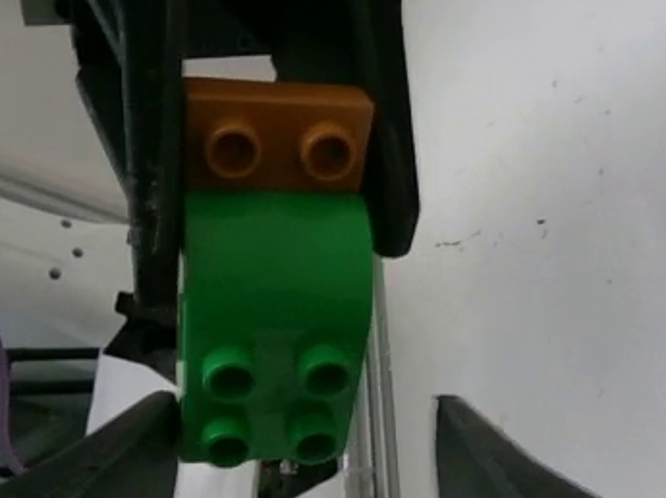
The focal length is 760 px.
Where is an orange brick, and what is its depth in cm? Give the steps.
Pixel: (277, 134)
Opposite edges: (185, 135), (366, 138)
Apparent size = sqrt((366 - 185)^2 + (138 - 135)^2) = 181 px
Real size ≈ 3.0 cm
Depth = focal length * real size / apparent size = 760 * 3.0 / 181 = 12.6 cm
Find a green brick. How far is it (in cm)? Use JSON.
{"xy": [277, 309], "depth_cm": 12.4}
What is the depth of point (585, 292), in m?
0.355
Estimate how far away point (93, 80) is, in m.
0.162
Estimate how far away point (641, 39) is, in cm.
37.2
